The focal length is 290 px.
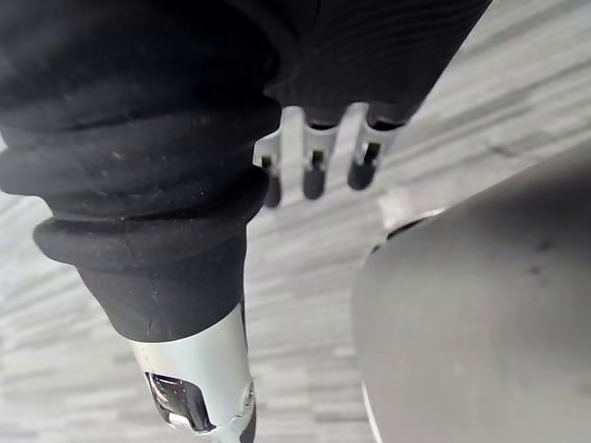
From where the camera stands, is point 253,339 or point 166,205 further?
point 253,339

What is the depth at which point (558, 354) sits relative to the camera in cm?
12.7

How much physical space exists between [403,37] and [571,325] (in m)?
0.143

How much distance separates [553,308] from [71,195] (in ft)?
0.610

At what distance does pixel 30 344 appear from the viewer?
1.031 meters

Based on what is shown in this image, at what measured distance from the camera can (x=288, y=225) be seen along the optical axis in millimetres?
649

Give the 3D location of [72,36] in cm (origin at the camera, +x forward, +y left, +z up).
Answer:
(3.7, 2.8, 2.3)

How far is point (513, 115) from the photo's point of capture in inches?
19.46

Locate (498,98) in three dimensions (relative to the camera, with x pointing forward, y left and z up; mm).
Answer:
(509, -344, 209)

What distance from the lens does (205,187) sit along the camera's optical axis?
57 mm

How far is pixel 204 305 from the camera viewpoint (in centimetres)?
6.9

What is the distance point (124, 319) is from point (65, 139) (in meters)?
0.040

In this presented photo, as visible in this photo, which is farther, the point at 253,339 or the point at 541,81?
the point at 253,339

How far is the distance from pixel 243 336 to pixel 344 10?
0.285 feet

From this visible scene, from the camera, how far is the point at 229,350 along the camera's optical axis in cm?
8.1

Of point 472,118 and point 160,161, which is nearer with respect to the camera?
point 160,161

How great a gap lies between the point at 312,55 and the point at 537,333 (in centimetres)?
15.7

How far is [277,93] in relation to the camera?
8.6cm

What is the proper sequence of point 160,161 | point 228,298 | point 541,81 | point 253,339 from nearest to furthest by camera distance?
point 160,161, point 228,298, point 541,81, point 253,339

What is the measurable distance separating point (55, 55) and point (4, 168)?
2.6 centimetres

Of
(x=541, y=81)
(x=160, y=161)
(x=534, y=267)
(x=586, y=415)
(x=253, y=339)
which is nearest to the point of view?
(x=160, y=161)

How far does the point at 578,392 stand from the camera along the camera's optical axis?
0.386ft

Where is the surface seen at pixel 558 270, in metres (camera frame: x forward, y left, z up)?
(0.141, -0.127, -0.024)
